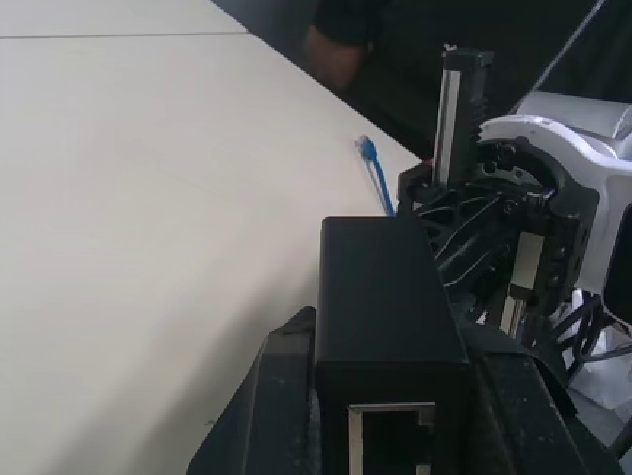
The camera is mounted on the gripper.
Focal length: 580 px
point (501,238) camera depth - 18cm.
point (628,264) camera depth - 17cm.
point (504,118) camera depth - 20cm.
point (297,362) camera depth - 7cm.
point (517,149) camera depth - 18cm.
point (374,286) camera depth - 9cm.
